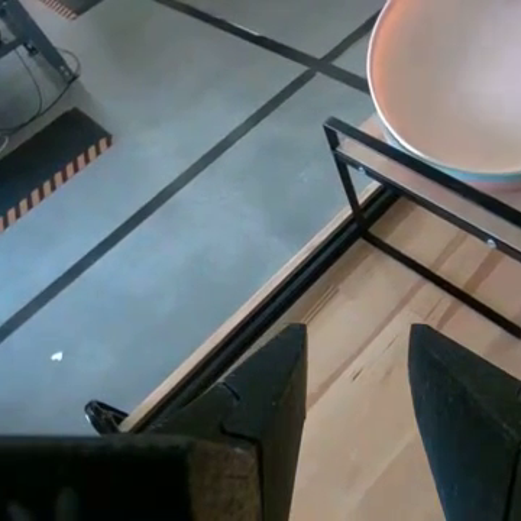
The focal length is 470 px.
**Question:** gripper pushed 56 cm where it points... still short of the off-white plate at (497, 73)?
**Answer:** no

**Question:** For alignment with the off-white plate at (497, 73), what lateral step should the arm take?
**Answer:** 13.6 cm to the right

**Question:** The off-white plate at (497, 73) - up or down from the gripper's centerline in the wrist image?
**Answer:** up

